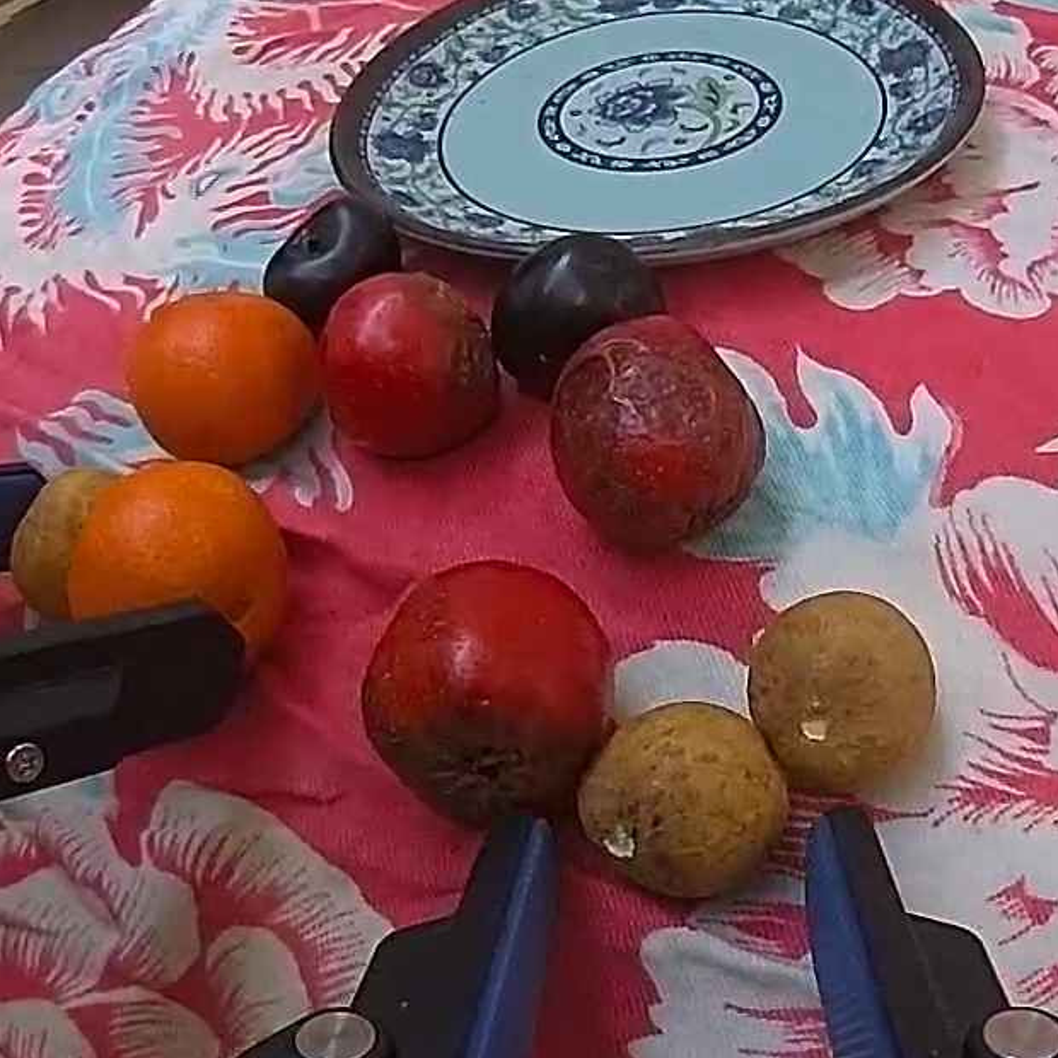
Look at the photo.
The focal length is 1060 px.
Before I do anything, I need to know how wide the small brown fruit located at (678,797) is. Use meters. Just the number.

0.023

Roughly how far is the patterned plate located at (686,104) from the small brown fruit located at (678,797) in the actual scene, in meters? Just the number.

0.175

